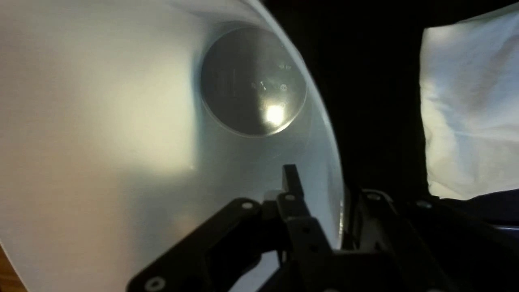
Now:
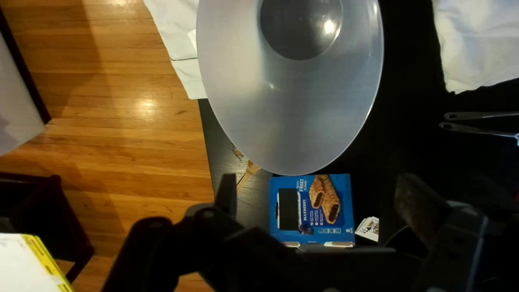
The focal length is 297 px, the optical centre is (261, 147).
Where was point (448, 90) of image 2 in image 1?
[432, 193]
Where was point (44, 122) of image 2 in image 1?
out of view
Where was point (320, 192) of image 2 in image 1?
out of view
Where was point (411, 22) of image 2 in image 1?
[393, 107]
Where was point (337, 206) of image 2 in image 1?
out of view
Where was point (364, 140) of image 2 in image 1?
hidden
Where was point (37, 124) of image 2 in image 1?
out of view
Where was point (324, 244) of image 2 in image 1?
out of view
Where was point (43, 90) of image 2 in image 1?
out of view
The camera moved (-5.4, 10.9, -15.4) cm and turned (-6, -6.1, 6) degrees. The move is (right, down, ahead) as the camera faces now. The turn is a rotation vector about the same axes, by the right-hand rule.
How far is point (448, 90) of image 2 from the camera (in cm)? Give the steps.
In image 1: (432, 193)
Lens distortion: small
Without the rotation = (432, 193) rotated by (6, 6.1, -6) degrees = (478, 143)
Parallax in y = 143 - 90 = 53 px
Pixels from centre = 143 - 147 = -4 px
Depth = (focal length * move down - pixels from centre * move ahead) / parallax = (297 * 10.9 - (-4) * (-15.4)) / 53 = (3237.3 - 61.6) / 53 = 3175.7 / 53 = 59.9 cm
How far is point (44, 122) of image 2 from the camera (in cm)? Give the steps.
In image 1: out of view, so can't triangulate
Depth: about 176.6 cm
